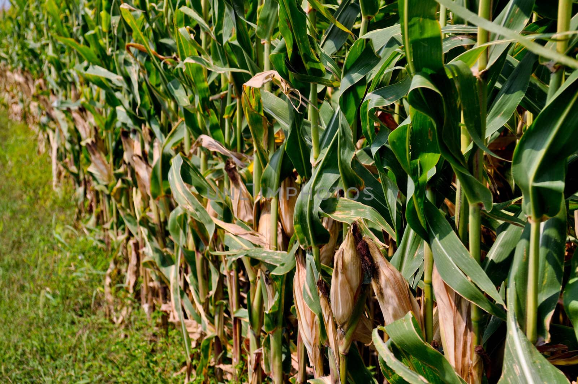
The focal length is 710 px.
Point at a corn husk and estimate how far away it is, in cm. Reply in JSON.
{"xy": [307, 315], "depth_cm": 180.1}
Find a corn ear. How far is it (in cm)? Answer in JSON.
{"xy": [389, 285], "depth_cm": 147.8}
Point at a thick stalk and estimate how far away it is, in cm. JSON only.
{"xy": [313, 96], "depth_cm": 169.9}
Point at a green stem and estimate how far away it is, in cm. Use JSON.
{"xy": [476, 257], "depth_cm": 136.8}
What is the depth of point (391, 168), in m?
1.50
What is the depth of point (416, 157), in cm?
141.9
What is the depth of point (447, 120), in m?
1.30
